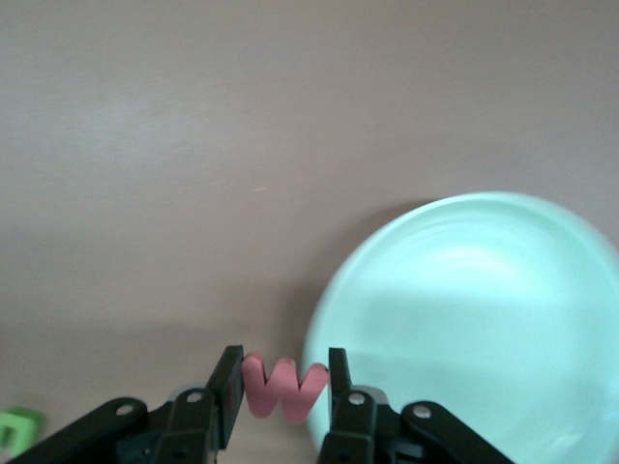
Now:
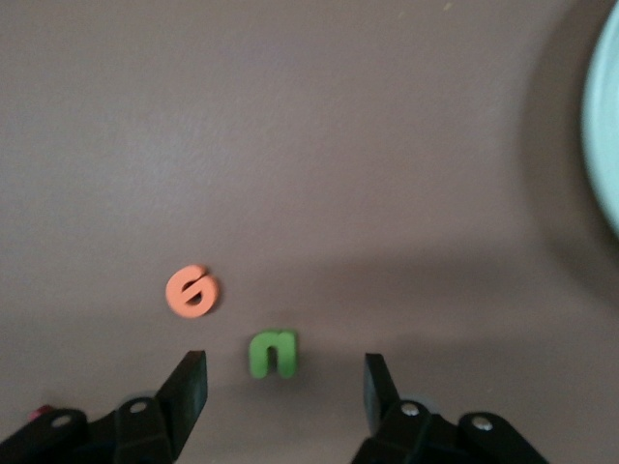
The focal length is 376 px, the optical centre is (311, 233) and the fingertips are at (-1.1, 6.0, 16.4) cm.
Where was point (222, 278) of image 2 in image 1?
out of view
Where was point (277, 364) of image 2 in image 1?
[12, 444]
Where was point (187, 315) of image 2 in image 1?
out of view
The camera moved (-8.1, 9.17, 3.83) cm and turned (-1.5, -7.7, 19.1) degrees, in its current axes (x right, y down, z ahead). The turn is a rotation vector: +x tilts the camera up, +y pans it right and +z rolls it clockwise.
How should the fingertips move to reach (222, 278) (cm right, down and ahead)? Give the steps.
In image 1: out of view, so can't triangulate
Estimated depth ≈ 19.9 cm
Right of the camera = (x - centre x) * depth / focal length = (222 - 311) * 19.9 / 376 = -4.7 cm
Down from the camera = (y - centre y) * depth / focal length = (278 - 233) * 19.9 / 376 = 2.4 cm
Offset = (right, down, depth) - fingertips = (-4.7, 2.4, 19.9) - (-1.1, 6.0, 16.4) = (-3.6, -3.6, 3.5) cm
Would closing now pinch that exact spot? no
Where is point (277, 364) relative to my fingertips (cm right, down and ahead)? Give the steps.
In image 1: (12, 444)
Lens distortion: small
Without the rotation = (12, 444) rotated by (1.5, 7.7, -19.1) degrees = (163, 486)
Shift in y = 486 - 364 = 122 px
Pixels from centre = 486 - 233 = 253 px
Depth = (focal length * move down - pixels from centre * move ahead) / shift = (376 * 9.17 - 253 * 3.83) / 122 = (3447.92 - 968.99) / 122 = 2478.93 / 122 = 20.3 cm
Right of the camera = (x - centre x) * depth / focal length = (277 - 311) * 20.3 / 376 = -1.8 cm
Down from the camera = (y - centre y) * depth / focal length = (364 - 233) * 20.3 / 376 = 7.1 cm
Offset = (right, down, depth) - fingertips = (-1.8, 7.1, 20.3) - (-1.1, 6.0, 16.4) = (-0.7, 1.1, 3.9) cm
Would closing now pinch that exact spot? no
